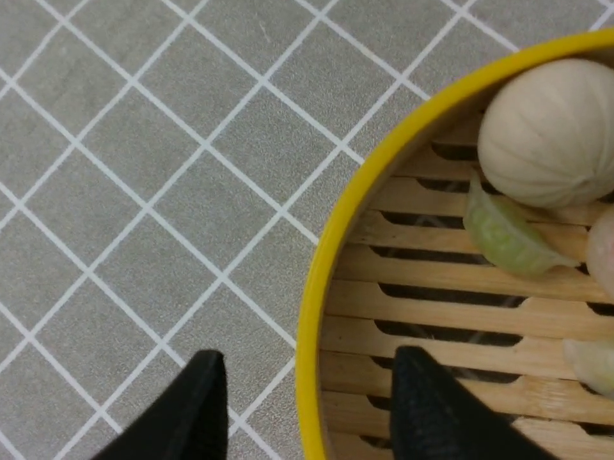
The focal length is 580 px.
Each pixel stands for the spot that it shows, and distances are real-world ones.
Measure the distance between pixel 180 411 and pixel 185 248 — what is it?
7.16 inches

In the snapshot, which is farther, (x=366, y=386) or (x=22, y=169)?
(x=22, y=169)

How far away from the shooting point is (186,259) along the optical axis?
0.866 feet

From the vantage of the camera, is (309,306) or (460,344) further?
(460,344)

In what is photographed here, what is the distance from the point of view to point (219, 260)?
0.859 ft

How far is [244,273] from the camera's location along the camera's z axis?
25.9 centimetres

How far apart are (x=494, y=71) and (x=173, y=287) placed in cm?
16.1

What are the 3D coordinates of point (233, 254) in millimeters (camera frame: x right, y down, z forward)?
(-33, 11, 261)

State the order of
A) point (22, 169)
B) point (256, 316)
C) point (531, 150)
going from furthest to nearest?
point (22, 169), point (256, 316), point (531, 150)

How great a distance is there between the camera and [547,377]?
0.701ft

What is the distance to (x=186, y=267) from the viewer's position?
26.3 centimetres

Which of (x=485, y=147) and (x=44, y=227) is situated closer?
(x=485, y=147)

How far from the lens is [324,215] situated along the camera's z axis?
0.258 meters

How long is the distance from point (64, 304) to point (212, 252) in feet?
0.246

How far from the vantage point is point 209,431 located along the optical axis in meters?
0.095

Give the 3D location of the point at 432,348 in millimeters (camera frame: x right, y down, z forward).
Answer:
(47, 45, 221)

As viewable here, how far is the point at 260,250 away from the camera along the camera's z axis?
0.260 metres

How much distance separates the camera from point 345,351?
224mm

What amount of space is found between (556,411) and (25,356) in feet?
0.749

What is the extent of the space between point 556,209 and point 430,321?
6.2 cm

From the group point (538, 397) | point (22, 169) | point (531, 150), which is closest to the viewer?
point (531, 150)

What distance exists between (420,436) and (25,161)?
0.255 m

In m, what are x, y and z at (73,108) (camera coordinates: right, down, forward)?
(-0.114, -0.060, 0.282)
